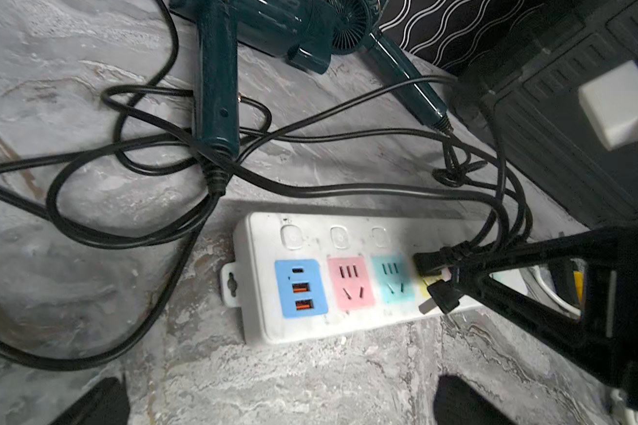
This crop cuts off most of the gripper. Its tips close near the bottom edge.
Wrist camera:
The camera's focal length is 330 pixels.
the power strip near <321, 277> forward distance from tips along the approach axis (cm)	11
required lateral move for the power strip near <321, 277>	right
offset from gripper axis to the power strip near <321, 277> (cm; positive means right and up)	(2, -5)
